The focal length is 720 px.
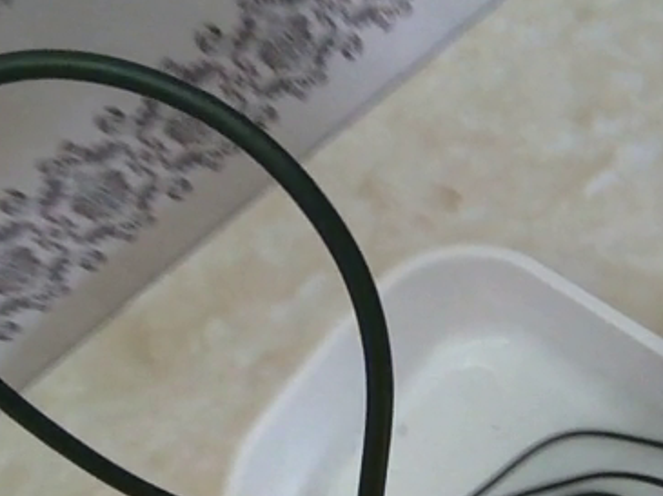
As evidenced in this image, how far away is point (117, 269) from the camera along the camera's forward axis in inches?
15.69

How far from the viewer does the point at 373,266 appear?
0.369 m

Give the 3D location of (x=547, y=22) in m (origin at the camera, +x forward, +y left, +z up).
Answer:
(0.404, -0.120, 0.124)

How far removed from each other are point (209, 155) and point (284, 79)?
0.055 meters

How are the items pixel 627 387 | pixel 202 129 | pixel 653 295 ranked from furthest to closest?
pixel 202 129, pixel 653 295, pixel 627 387

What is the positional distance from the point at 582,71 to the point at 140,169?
0.234m

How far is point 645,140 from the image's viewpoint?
0.348 m

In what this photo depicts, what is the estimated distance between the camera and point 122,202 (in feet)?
1.226

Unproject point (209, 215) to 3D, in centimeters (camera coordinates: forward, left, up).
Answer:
(41.0, 6.8, 1.8)

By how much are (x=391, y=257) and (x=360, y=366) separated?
84 mm

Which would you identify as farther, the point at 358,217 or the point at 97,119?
the point at 358,217

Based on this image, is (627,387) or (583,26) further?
(583,26)

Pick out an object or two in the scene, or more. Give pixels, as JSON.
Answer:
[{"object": "black cable", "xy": [137, 84]}]

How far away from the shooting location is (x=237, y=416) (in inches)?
14.04

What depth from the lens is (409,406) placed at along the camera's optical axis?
0.322 meters

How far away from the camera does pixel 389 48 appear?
0.405 m

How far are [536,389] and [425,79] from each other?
0.196 m

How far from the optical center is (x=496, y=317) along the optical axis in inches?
12.10
